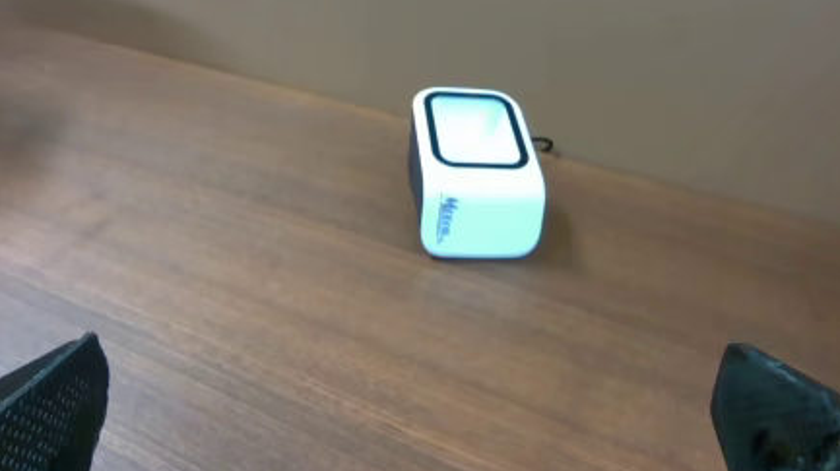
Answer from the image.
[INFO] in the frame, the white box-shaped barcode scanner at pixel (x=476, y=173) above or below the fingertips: Above
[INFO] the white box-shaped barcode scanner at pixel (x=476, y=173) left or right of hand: Right
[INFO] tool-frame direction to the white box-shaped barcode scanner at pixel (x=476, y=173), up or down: Down
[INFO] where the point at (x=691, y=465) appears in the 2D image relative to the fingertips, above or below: Below
